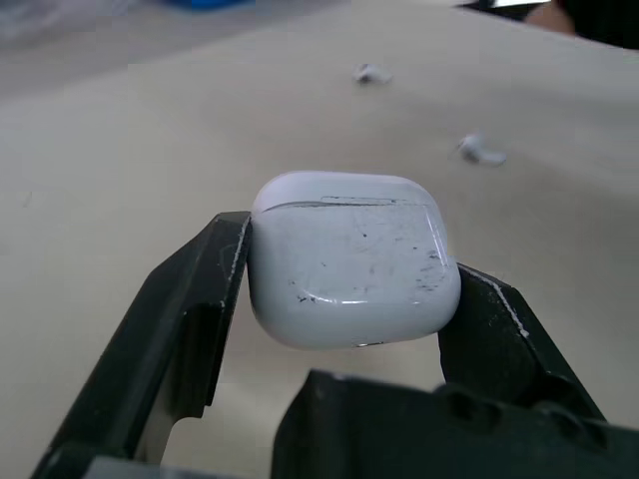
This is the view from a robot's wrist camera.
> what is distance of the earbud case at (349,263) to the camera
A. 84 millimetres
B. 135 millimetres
A
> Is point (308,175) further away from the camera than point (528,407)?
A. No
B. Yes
B
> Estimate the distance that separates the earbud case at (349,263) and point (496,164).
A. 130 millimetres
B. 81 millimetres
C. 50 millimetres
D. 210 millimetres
D
